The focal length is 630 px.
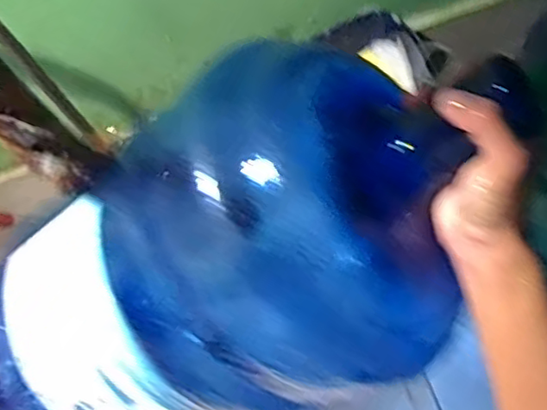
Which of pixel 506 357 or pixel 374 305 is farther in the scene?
pixel 374 305

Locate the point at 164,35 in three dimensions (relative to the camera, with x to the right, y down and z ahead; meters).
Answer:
(-0.127, -0.201, 0.762)

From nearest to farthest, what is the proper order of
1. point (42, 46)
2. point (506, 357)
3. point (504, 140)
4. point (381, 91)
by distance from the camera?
point (504, 140)
point (506, 357)
point (381, 91)
point (42, 46)

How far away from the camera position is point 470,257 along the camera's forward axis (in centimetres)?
38.2

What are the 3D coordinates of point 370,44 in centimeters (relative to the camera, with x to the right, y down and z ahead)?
(11.8, -19.5, 74.8)

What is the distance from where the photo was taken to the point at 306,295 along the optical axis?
41.9 cm

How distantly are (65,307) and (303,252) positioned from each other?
0.192m

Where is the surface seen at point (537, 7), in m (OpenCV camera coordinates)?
(0.364, -0.273, 0.820)

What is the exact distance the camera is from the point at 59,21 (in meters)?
0.720

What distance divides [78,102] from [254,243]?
0.445 meters

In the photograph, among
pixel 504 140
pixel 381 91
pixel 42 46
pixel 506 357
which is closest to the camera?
pixel 504 140

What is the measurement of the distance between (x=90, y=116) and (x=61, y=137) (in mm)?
377

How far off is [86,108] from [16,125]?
0.404m

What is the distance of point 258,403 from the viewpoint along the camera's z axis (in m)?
0.438

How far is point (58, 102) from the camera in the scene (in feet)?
2.093

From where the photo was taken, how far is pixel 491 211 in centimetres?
35.6

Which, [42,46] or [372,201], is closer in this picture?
[372,201]

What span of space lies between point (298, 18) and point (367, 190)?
441 mm

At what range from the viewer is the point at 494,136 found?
0.339m

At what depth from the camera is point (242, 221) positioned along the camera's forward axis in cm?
40.2

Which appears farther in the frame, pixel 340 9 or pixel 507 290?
pixel 340 9

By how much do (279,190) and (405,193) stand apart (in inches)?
3.20

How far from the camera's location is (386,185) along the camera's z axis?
405 mm
